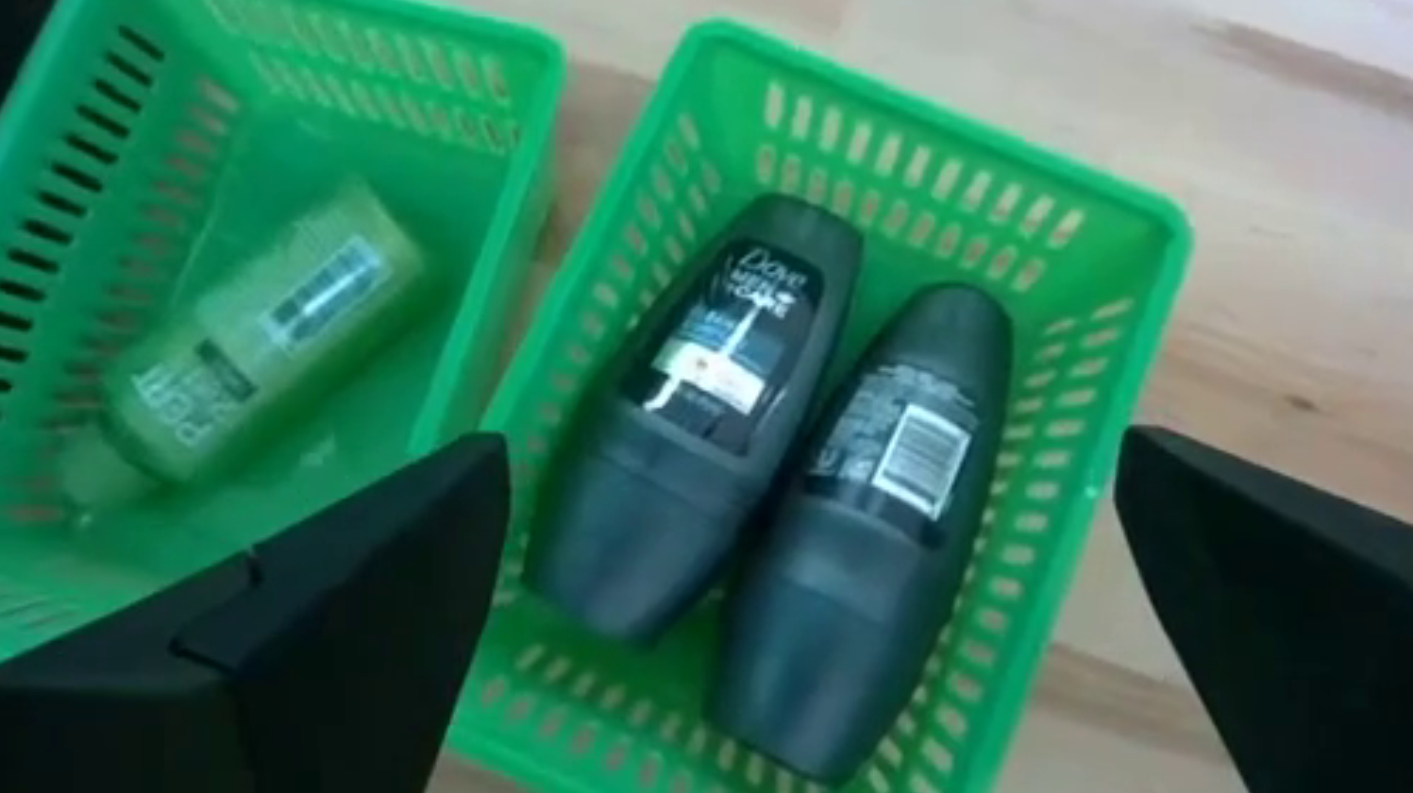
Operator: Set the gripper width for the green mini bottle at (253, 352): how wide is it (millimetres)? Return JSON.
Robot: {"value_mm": 34}
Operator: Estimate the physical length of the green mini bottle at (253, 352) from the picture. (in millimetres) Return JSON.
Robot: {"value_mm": 98}
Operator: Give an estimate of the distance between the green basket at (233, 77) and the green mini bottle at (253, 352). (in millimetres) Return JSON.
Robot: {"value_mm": 81}
